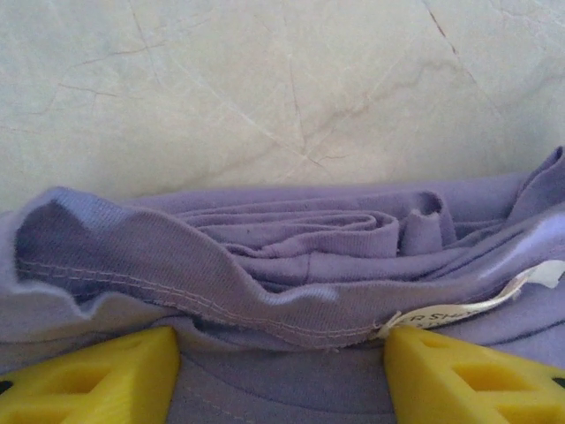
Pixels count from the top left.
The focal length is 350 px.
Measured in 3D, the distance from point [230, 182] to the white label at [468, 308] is seven centimetres.
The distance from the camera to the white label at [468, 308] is nine centimetres.
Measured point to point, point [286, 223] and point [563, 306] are eight centimetres apart.
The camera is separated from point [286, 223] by ten centimetres.
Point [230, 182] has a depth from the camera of ten centimetres.
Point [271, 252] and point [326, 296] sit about two centimetres from each other.
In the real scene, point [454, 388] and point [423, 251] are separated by four centimetres, point to point.
